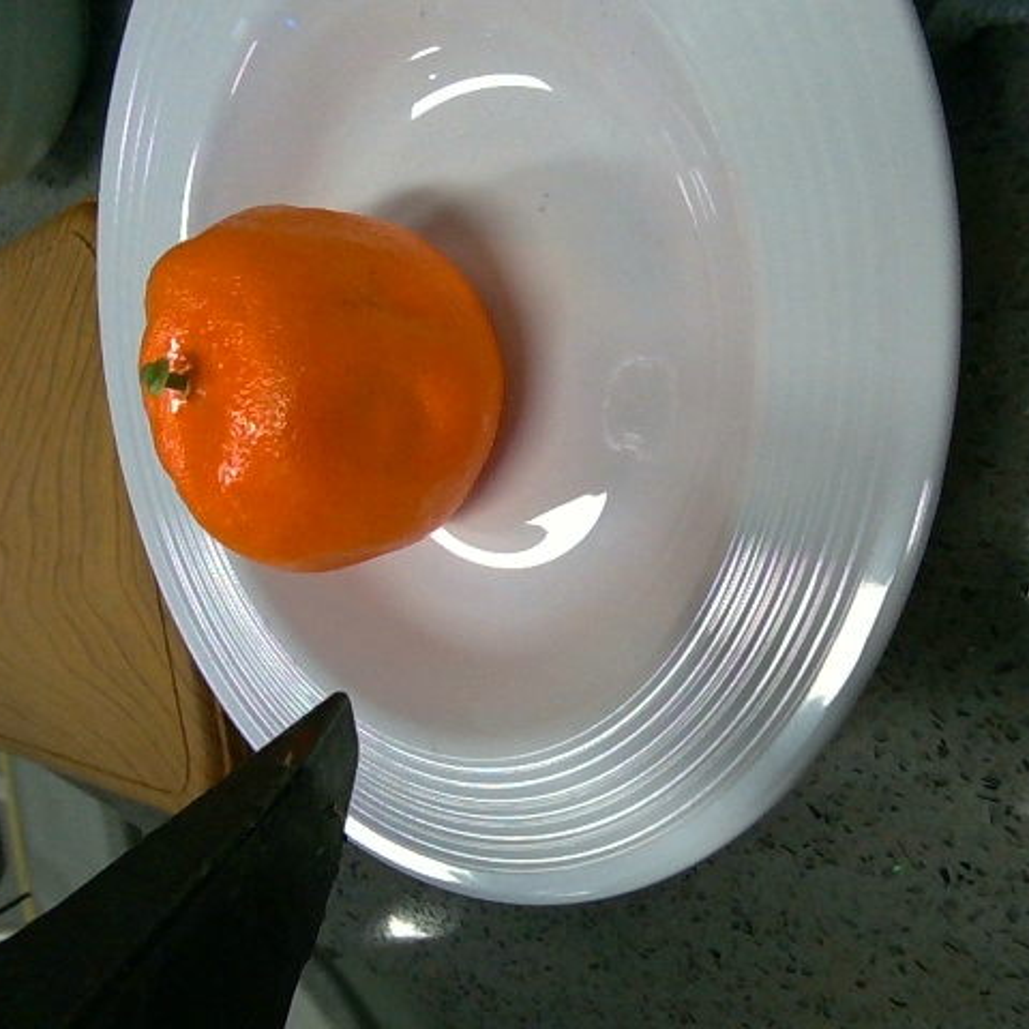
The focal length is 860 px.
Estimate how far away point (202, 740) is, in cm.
27.9
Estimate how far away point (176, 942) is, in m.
0.07
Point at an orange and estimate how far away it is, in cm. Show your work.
Position in the image: (324, 369)
Edges: (263, 209), (378, 553)
Size in the image = sqrt((378 - 263)^2 + (553 - 209)^2) = 363 px
Physical size ≈ 6.8 cm
Depth = focal length * physical size / size in the image = 860 * 6.8 / 363 = 16.1 cm
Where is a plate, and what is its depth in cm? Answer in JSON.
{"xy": [691, 202], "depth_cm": 15.0}
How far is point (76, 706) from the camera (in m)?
0.34
